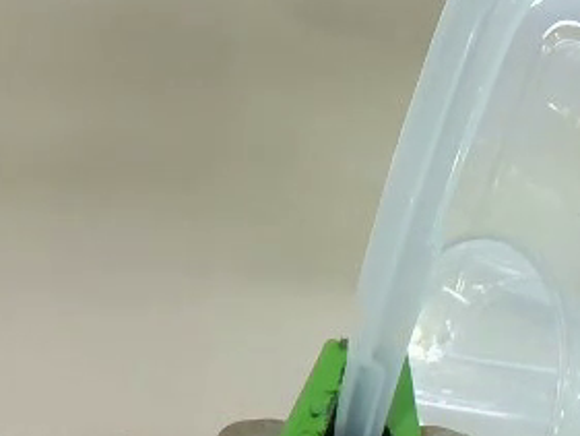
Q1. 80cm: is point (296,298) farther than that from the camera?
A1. Nope

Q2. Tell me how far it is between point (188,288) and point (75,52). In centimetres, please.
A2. roughly 12.6cm

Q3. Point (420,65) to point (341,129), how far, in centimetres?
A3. roughly 4.4cm

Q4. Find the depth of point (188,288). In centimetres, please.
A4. Close to 36.3cm.

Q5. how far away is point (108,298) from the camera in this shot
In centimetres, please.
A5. I'd say 36.4cm.

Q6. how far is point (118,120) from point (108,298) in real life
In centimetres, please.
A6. ~9.5cm

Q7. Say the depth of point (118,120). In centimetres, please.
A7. Estimated at 31.9cm.

